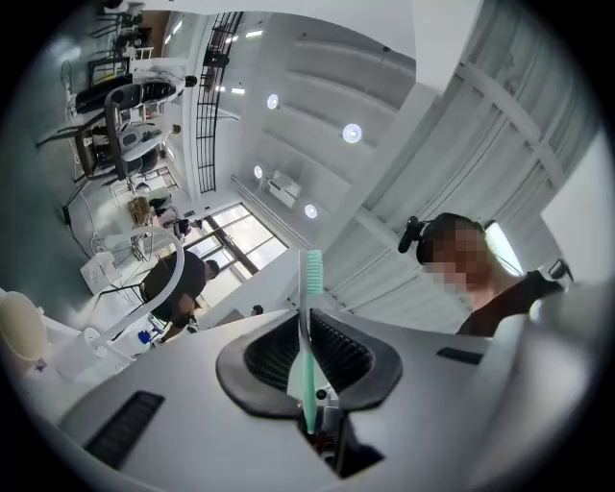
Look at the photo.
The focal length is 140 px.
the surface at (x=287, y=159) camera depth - 537.8 cm
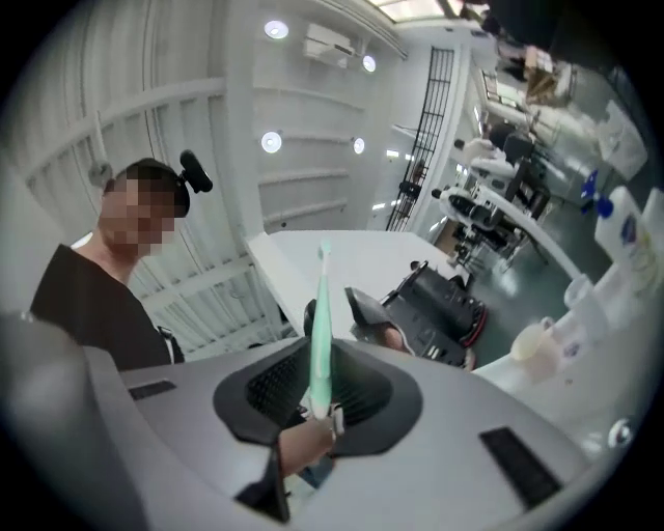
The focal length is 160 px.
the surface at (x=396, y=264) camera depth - 280.3 cm
